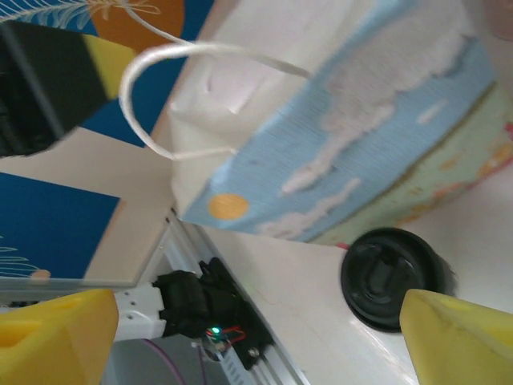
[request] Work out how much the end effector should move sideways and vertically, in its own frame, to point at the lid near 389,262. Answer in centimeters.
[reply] Go 10.7 centimeters right and 9.5 centimeters down.
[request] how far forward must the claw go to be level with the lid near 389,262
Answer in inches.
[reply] About 5.4 inches.
